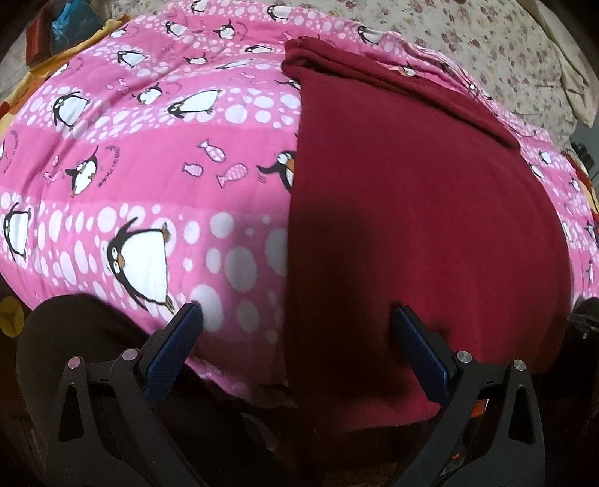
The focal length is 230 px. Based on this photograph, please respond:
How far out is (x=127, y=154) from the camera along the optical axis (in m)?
0.135

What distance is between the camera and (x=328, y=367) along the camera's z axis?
10.3 centimetres

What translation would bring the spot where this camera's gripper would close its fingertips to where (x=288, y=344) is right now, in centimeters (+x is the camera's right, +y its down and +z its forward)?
(-0.4, 1.4, -2.4)

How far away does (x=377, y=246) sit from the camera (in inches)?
4.75

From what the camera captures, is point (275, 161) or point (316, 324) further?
point (275, 161)

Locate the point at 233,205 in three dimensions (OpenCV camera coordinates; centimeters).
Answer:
(-3.5, -2.3, 12.6)

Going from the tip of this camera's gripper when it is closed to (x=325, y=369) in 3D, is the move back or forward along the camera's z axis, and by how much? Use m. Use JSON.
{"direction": "back", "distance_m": 0.027}

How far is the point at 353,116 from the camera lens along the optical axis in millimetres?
166

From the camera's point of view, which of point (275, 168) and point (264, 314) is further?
point (275, 168)

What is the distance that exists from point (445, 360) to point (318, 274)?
0.072 meters

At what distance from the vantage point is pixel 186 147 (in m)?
0.140

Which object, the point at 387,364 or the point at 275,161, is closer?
the point at 387,364

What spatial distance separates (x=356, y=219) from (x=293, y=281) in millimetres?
49

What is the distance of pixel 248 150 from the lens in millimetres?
143

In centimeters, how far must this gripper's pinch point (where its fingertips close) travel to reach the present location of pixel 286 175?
7.8

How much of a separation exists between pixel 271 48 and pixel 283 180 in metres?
0.385

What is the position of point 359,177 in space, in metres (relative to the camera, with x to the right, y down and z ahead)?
(0.040, -0.043, 0.138)

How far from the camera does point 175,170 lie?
0.430 ft

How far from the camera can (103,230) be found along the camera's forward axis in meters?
0.111

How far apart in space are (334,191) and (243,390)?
140mm

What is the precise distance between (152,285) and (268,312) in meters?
0.067

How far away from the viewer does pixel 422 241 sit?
125 millimetres

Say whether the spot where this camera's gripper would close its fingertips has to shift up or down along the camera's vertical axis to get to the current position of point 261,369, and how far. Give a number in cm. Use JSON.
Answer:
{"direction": "down", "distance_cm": 3.6}

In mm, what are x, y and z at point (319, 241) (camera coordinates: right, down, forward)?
(12, -2, 119)

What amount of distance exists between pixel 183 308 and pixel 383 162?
0.154 metres
